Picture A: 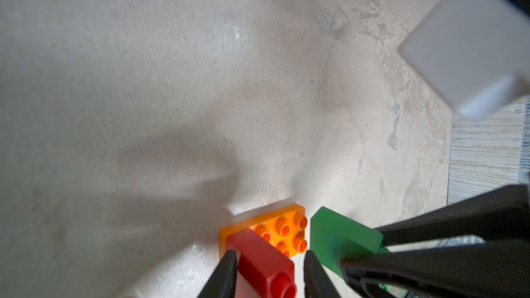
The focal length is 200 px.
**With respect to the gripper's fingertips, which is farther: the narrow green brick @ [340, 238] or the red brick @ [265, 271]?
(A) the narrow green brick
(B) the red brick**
(A)

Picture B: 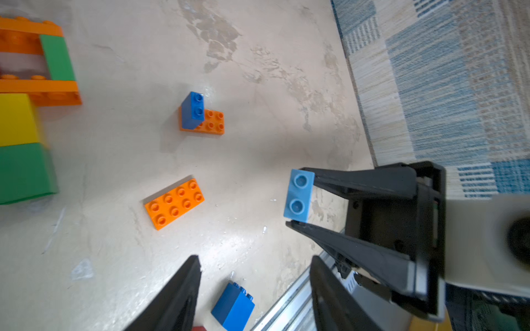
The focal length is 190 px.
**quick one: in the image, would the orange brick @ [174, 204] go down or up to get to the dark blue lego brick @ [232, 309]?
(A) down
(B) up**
(A)

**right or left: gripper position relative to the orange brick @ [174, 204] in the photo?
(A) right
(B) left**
(A)

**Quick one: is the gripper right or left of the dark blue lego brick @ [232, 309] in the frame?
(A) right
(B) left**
(A)

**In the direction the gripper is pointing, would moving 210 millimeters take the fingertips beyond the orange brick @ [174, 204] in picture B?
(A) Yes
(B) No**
(A)

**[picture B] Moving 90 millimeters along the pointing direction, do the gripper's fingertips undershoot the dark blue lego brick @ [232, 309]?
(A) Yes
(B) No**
(B)

